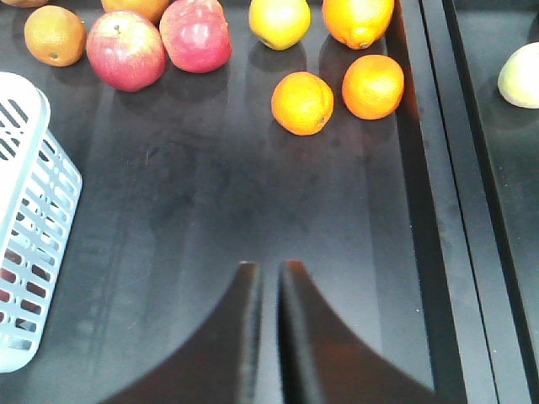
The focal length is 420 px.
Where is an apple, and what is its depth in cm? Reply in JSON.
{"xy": [194, 25], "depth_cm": 50.6}
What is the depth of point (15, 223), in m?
0.364
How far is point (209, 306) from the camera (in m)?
0.439
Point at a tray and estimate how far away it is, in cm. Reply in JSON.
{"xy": [199, 187], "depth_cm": 50.3}
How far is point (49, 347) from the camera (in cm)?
42.3
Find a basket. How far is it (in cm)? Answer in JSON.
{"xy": [40, 178], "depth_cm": 39.6}
